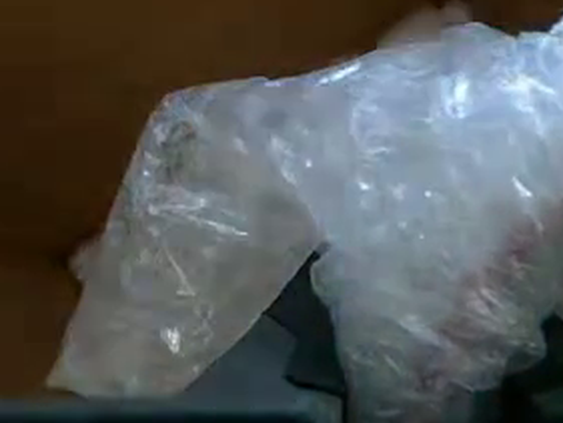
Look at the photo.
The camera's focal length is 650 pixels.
Has point (x=245, y=357) got more than 120 mm of space between it and the camera?
a: No
b: Yes
Answer: a
Has point (x=243, y=375) got more than 30 mm of space between it and the camera?
a: Yes
b: No
Answer: a
Has point (x=235, y=355) got more than 29 mm of space between it and the camera?
a: No
b: Yes
Answer: b
Has point (x=531, y=343) got more than 33 mm of space between it and the camera?
a: Yes
b: No
Answer: a
